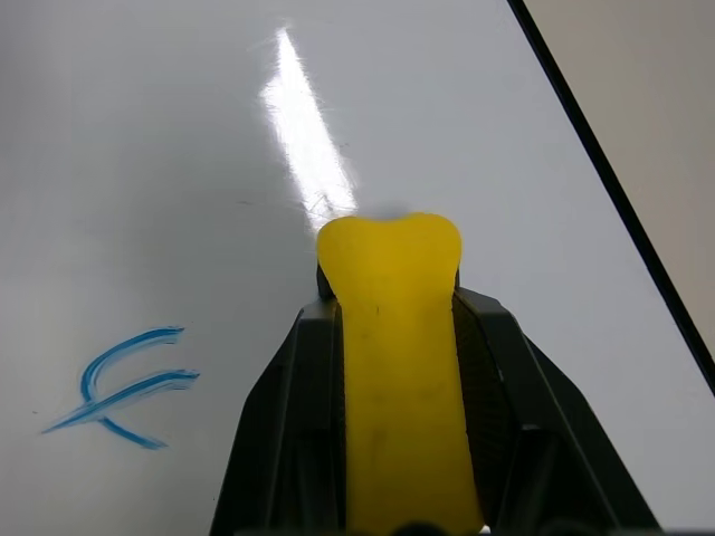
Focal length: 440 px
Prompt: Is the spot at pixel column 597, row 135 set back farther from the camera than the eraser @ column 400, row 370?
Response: yes

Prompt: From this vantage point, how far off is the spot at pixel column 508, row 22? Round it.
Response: 5 inches

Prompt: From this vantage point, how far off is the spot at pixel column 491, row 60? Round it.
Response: 5 inches

